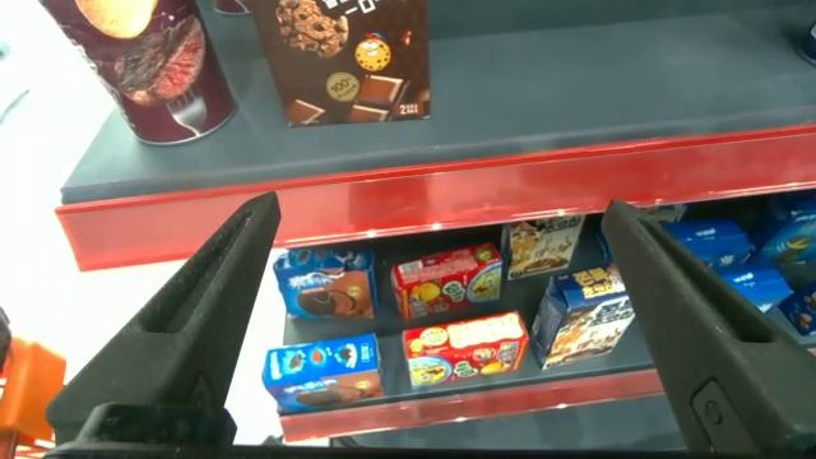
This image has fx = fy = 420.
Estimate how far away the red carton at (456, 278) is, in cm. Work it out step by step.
Physical span ≈ 15.7 cm
Opposite edges: (397, 293), (501, 268)
Span in the image = √((501 - 397)² + (293 - 268)²) = 107 px
Distance = focal length × physical span / span in the image = 420 × 15.7 / 107 = 61.6 cm
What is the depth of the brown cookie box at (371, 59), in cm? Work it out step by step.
Physical span ≈ 9.7 cm
Opposite edges: (270, 63), (428, 58)
Span in the image = √((428 - 270)² + (63 - 58)²) = 158 px
Distance = focal length × physical span / span in the image = 420 × 9.7 / 158 = 25.8 cm
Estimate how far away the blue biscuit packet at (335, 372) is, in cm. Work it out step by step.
Physical span ≈ 14.4 cm
Opposite edges: (264, 383), (378, 366)
Span in the image = √((378 - 264)² + (383 - 366)²) = 115 px
Distance = focal length × physical span / span in the image = 420 × 14.4 / 115 = 52.6 cm
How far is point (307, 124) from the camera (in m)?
0.285
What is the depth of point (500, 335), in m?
0.545
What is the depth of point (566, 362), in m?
0.591
